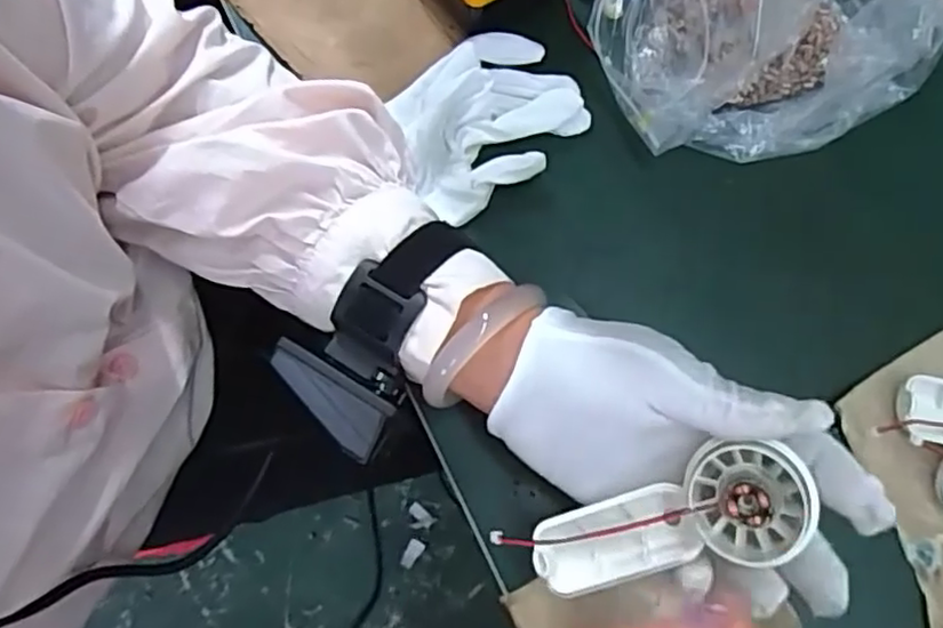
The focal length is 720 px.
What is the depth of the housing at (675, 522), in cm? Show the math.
Edges: (490, 540), (818, 493)
Actual size ≈ 13.1 cm
Size in the image = √((818 − 490)² + (540 − 493)²) = 331 px
Depth = focal length × actual size / size in the image = 720 × 13.1 / 331 = 28.5 cm
